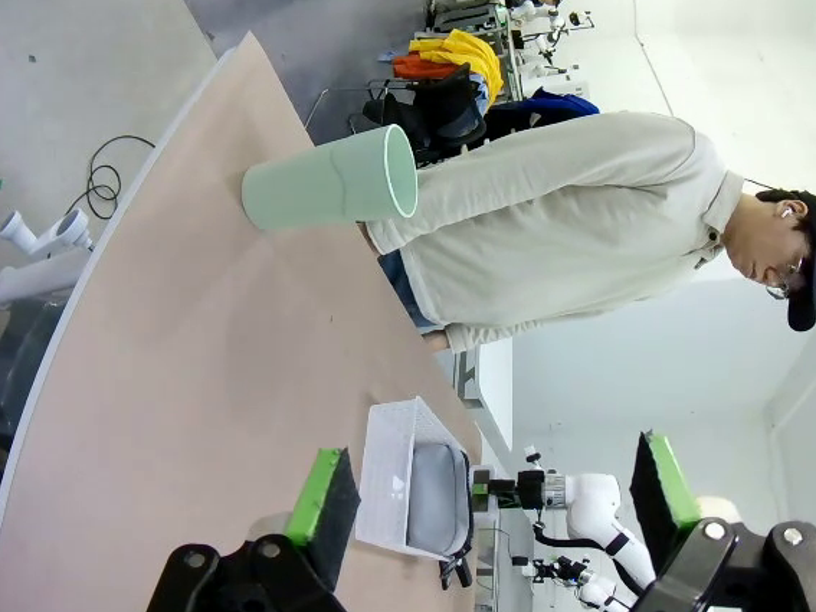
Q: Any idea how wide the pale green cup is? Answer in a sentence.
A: A gripper closing on the pale green cup needs an opening of about 72 mm.
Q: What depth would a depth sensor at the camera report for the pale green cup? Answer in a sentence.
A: The camera sees the pale green cup at a depth of 433 mm.
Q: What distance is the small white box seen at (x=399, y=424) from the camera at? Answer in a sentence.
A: The image puts the small white box seen at (x=399, y=424) at a depth of 699 mm.
